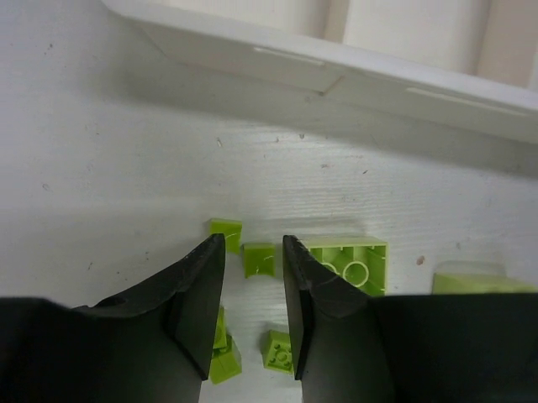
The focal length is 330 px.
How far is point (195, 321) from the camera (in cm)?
9.8
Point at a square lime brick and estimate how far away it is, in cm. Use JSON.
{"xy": [357, 259], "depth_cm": 16.6}
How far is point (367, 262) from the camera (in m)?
0.171
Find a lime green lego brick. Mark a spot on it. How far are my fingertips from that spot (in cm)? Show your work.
Where the fingertips would meet: pixel (258, 242), depth ≈ 14.9 cm
Lime green lego brick: pixel (277, 348), depth ≈ 17.3 cm
Forward = object depth − fingertip depth = 17.3 − 14.9 = 2.4 cm
Right of the fingertips ≈ 0.9 cm
Down from the fingertips ≈ 5.9 cm
Total distance = √(forward² + right² + down²) = √(2.4² + 0.9² + 5.9²) = 6.4 cm
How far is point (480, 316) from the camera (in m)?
0.033
